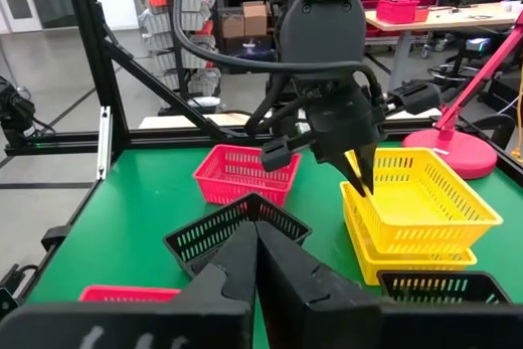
If something struck the black basket near <413, 287> on its left as seen in the photo, would the black basket near <413, 287> move toward the middle or the edge of the frame? The edge
Compared with the left side of the image, does the right side show more or less of the black basket near <413, 287>? More
